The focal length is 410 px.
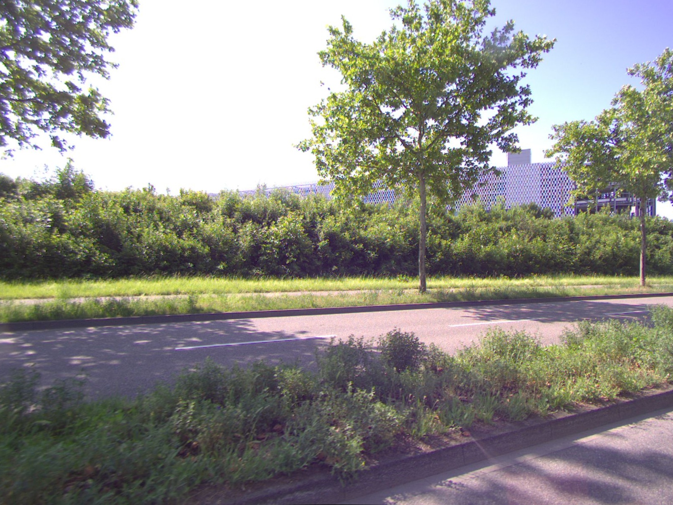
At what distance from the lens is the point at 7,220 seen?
18487 millimetres

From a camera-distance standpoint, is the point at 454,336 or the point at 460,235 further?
the point at 460,235

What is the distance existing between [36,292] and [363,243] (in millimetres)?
18900

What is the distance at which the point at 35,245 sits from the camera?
18735 mm

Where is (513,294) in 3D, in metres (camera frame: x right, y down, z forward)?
(6.45, 1.48, 15.07)

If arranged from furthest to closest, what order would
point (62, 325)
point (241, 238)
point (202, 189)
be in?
point (202, 189)
point (241, 238)
point (62, 325)

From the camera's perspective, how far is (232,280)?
1879 centimetres

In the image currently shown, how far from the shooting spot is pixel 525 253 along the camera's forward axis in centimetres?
3444

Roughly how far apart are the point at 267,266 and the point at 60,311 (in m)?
15.1

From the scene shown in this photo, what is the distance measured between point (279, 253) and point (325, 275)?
3051 millimetres

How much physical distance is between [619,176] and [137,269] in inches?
976

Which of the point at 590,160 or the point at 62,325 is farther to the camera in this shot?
the point at 590,160

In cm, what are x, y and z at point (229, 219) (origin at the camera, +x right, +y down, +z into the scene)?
(-690, -203, 2669)

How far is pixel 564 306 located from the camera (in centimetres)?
1292

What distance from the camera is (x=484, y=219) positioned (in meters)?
35.9

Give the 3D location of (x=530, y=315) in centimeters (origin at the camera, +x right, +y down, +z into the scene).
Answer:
(504, 158, 1072)

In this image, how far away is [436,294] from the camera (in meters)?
13.7

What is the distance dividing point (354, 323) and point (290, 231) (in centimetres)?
1592

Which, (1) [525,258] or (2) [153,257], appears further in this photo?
(1) [525,258]

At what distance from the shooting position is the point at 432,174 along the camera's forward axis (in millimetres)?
16630

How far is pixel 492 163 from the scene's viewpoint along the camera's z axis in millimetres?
15747

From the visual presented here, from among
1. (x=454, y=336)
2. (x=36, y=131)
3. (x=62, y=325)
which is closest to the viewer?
(x=454, y=336)

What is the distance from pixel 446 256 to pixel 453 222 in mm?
7251
